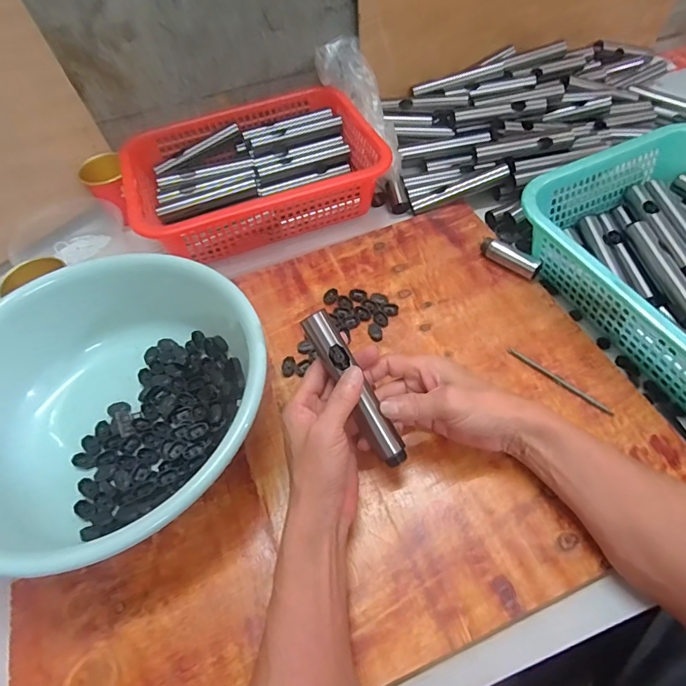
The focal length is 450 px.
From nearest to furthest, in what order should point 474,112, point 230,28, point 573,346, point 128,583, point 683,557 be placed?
point 683,557 < point 128,583 < point 573,346 < point 230,28 < point 474,112

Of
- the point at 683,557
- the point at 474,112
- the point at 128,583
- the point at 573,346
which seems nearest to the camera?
the point at 683,557

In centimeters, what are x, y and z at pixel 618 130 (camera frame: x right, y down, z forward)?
(42.6, -32.9, 70.2)

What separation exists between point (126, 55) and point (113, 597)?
0.630 metres

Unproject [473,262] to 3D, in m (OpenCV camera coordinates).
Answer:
(0.165, -0.102, 0.575)

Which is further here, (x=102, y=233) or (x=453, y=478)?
(x=102, y=233)

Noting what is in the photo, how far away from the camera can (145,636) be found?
0.364m

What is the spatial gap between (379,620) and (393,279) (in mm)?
366

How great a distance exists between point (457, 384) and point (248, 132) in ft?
1.643

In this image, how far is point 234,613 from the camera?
0.371 metres

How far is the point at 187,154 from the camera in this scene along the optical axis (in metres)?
0.675

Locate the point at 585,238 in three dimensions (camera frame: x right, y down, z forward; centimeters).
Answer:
(30.2, -13.0, 56.5)

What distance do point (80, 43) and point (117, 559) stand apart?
1.956 ft

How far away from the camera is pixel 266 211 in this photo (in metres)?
0.572

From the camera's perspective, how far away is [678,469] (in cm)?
41.4

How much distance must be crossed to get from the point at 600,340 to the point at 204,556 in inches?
18.37

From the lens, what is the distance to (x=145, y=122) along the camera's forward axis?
0.657 meters

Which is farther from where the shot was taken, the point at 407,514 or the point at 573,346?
the point at 573,346

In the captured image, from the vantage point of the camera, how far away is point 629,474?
35.6cm

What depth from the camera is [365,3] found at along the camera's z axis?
62.0 cm

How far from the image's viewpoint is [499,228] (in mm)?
608

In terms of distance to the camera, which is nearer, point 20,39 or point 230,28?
point 20,39

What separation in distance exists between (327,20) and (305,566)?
0.683m
